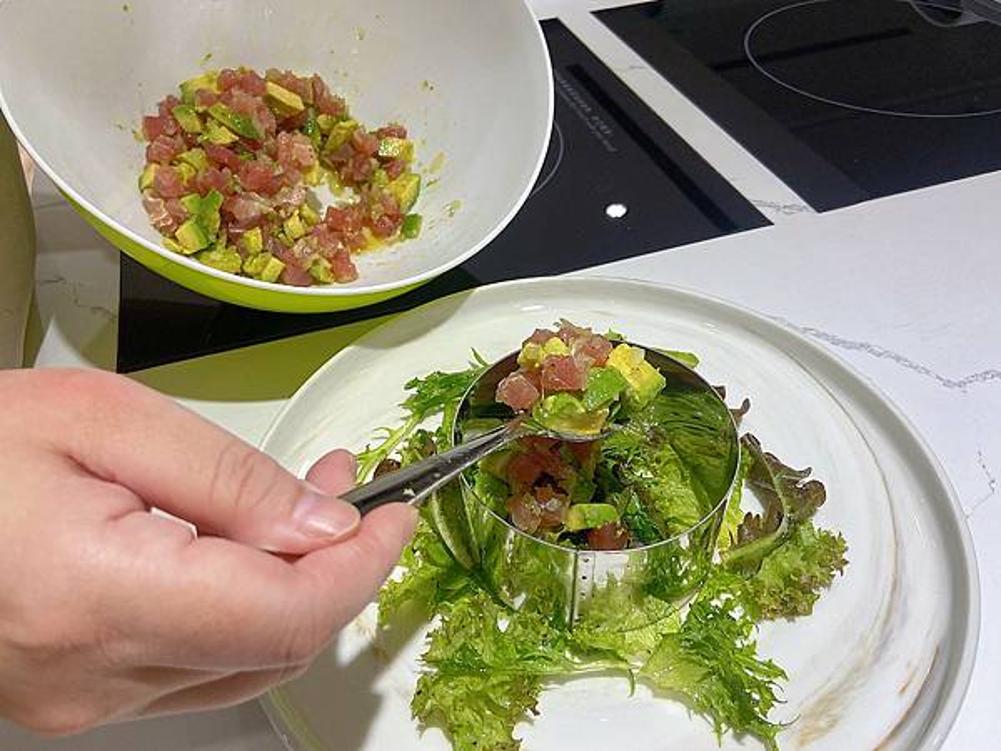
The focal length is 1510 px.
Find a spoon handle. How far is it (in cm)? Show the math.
Position in the image: (429, 471)
Endpoints: (351, 503), (519, 426)
Size in the image = √((519 - 351)² + (503 - 426)²) = 185 px
Real size ≈ 5.1 cm
Distance = focal length · real size / size in the image = 1510 · 5.1 / 185 = 41.6 cm
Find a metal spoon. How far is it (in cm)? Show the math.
Position in the image: (496, 438)
Endpoints: (342, 498), (676, 361)
Size in the image = √((676 - 342)² + (498 - 361)²) = 361 px
Real size ≈ 10.7 cm
Distance = focal length · real size / size in the image = 1510 · 10.7 / 361 = 44.8 cm
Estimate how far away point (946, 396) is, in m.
0.560
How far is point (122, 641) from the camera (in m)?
0.334
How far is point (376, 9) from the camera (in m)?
0.638
